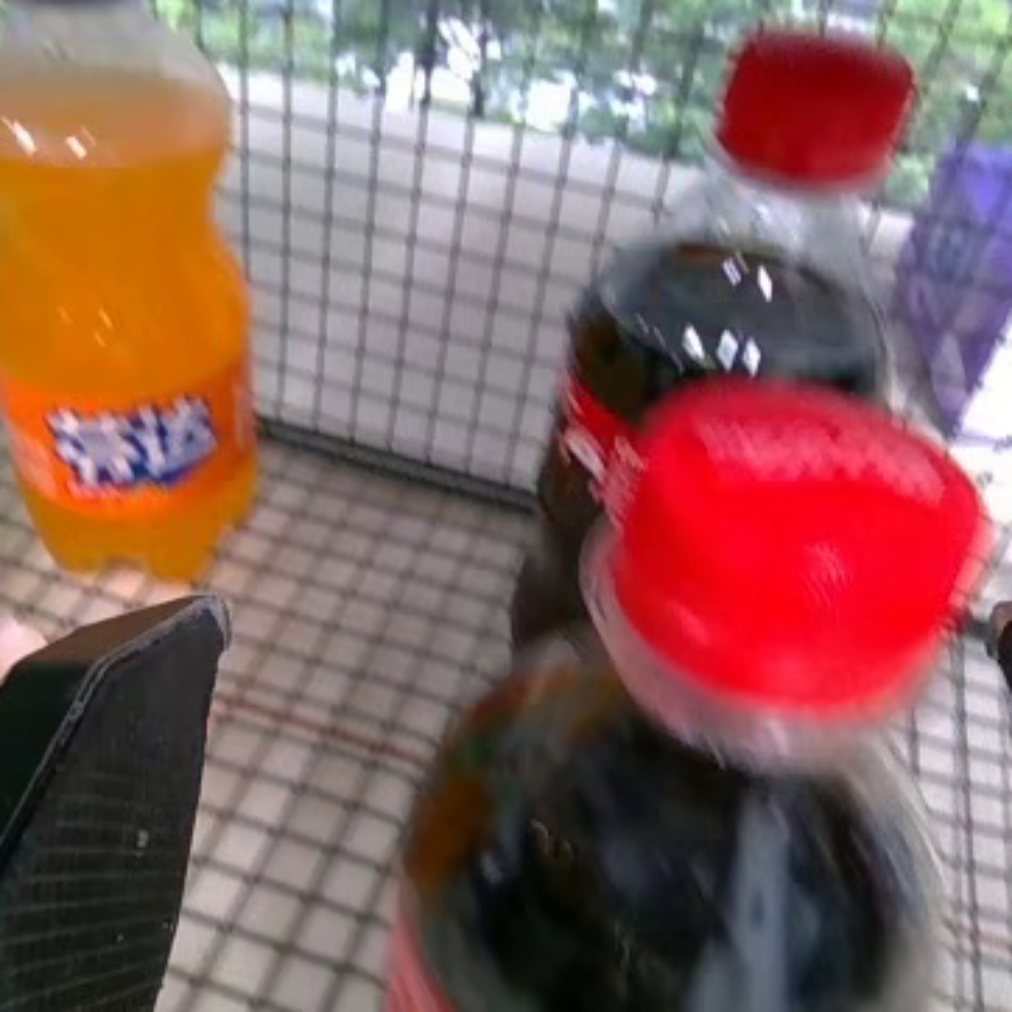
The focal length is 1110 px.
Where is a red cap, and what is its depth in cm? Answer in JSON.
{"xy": [792, 549], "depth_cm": 8.4}
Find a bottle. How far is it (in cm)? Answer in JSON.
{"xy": [663, 954], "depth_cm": 10.9}
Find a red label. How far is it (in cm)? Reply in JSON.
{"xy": [104, 457], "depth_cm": 28.3}
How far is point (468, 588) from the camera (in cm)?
32.1
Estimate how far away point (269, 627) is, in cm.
30.0
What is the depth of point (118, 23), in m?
0.23
